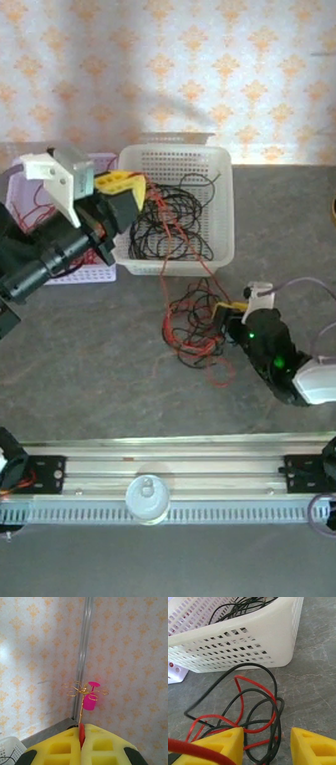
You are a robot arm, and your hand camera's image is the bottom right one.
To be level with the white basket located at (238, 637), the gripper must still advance 3.3 inches.
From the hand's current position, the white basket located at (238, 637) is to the left.
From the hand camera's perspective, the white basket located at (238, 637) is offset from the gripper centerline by 1.7 inches up.
